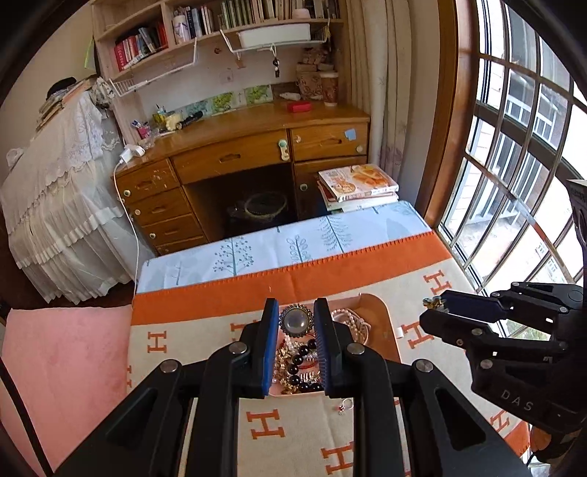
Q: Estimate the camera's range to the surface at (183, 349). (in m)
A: 0.321 m
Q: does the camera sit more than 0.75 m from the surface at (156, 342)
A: no
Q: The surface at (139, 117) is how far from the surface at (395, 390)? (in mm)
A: 1489 mm
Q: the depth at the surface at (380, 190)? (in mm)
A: 698 mm
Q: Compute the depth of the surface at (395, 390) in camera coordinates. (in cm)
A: 6.4 cm
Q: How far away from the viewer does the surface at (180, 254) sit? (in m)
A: 0.468 m
